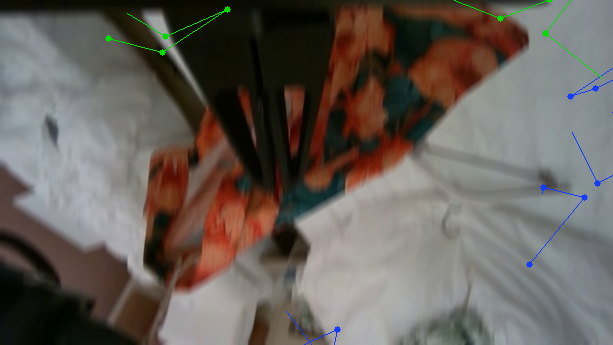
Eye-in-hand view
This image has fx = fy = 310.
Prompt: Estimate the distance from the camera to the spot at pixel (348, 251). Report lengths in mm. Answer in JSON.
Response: {"answer_mm": 1069}

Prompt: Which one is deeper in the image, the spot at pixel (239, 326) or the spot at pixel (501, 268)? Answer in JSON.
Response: {"answer": "spot at pixel (239, 326)"}

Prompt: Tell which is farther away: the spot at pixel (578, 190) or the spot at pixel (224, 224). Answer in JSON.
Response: {"answer": "spot at pixel (578, 190)"}

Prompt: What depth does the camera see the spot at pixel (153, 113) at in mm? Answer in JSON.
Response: {"answer_mm": 1290}

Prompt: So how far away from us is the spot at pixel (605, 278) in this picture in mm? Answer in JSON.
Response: {"answer_mm": 828}

